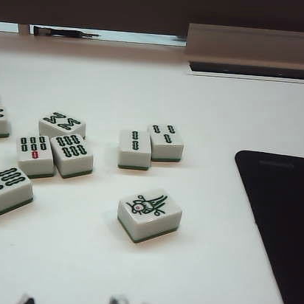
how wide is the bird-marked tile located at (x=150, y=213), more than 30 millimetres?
Yep.
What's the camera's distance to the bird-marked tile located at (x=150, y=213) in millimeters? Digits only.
264
